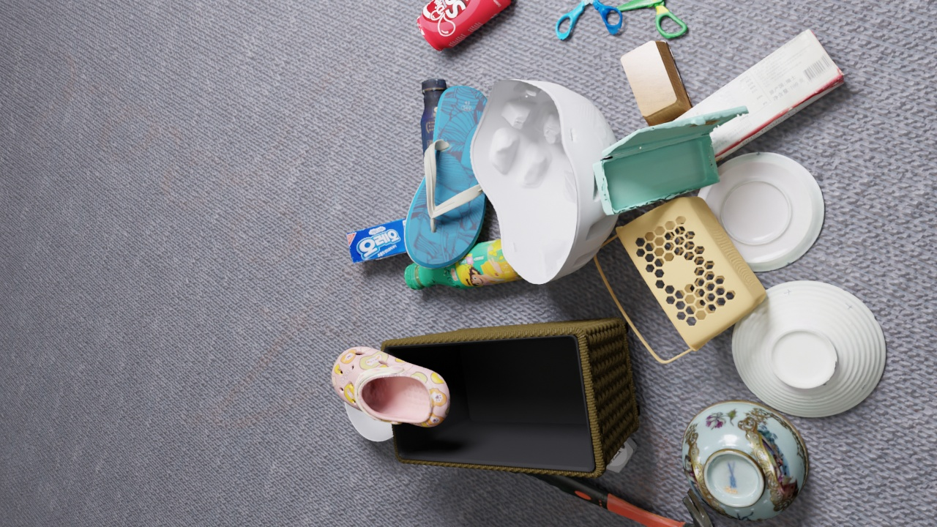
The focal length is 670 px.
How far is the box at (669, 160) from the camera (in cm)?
79.0
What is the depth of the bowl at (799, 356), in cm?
83.3
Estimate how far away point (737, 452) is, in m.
0.824
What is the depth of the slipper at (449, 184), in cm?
102.0
